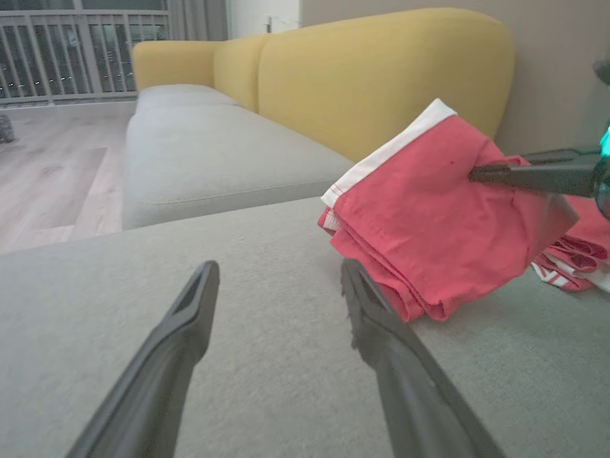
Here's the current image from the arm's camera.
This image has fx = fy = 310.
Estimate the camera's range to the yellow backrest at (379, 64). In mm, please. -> 754
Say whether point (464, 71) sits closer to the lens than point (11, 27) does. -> yes
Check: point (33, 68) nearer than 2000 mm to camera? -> no
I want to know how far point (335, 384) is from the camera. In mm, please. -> 209
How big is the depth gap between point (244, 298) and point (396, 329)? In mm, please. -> 198
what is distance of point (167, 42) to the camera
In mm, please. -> 2515
